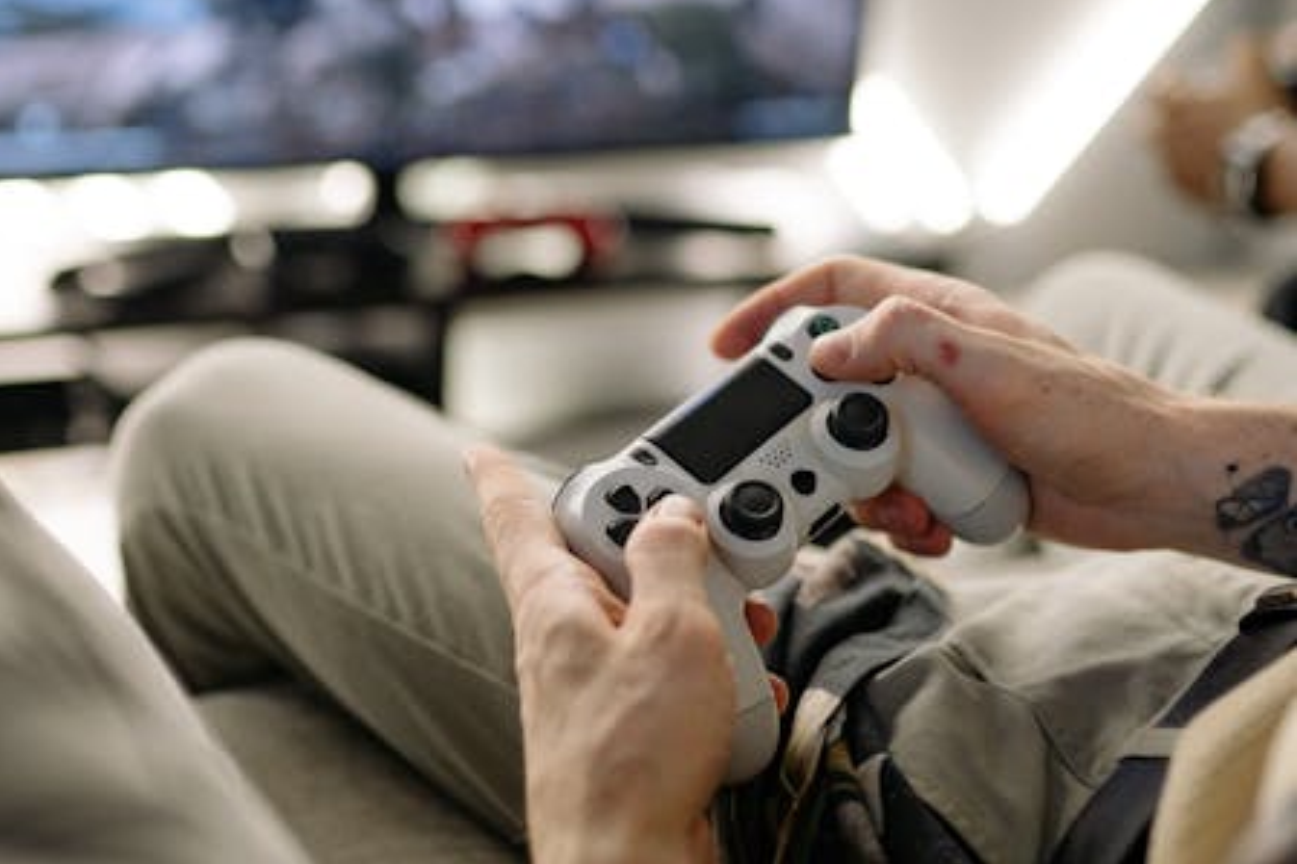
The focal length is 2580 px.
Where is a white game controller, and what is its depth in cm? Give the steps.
Position in the image: (787, 484)
Opposite edges: (584, 559), (960, 414)
Size in the image = √((960 - 584)² + (559 - 414)²) = 403 px
Actual size ≈ 14.2 cm
Depth = focal length × actual size / size in the image = 2580 × 14.2 / 403 = 90.9 cm
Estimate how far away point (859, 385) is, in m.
0.92
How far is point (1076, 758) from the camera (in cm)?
84.7
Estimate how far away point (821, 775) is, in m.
0.85
